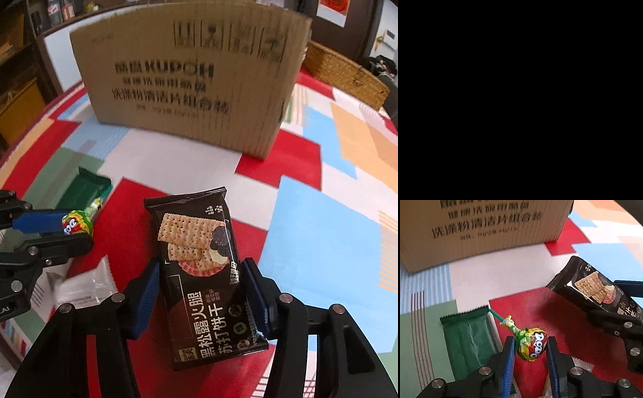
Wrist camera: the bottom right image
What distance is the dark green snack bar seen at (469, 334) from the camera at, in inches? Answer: 5.8 in
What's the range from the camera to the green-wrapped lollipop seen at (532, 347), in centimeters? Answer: 10.9 cm
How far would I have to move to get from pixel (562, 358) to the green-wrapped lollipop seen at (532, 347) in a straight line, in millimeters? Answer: 27 mm
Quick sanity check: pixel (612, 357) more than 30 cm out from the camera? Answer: nope
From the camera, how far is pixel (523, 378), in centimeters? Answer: 14.2 cm
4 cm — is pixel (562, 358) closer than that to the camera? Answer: nope
